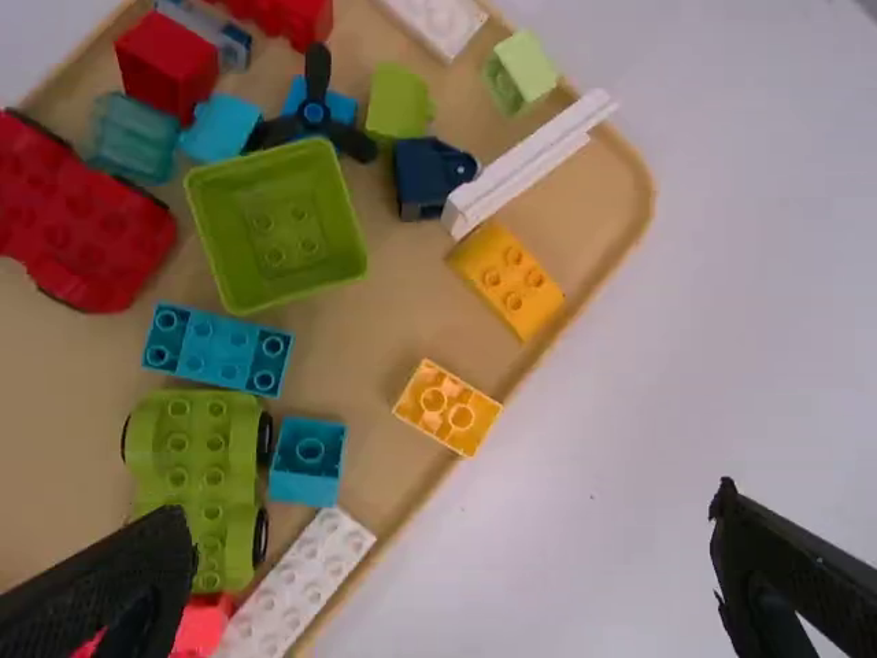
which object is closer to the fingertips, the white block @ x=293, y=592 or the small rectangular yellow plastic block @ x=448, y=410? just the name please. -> small rectangular yellow plastic block
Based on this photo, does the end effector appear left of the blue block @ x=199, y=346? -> no
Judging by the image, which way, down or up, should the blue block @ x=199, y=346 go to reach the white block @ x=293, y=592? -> down
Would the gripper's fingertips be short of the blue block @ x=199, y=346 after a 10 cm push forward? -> yes
